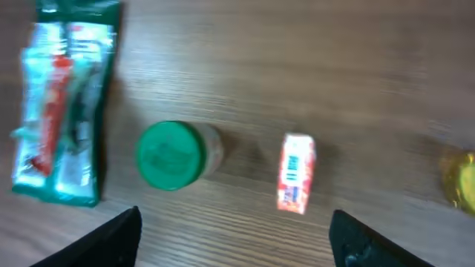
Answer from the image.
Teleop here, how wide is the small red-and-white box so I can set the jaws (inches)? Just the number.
1.3
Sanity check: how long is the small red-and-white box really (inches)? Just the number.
2.9
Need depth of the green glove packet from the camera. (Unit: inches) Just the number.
12.6
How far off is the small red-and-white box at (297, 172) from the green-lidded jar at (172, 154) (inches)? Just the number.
4.6
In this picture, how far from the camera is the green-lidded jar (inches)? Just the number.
8.7
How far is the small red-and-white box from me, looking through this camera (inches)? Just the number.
8.8
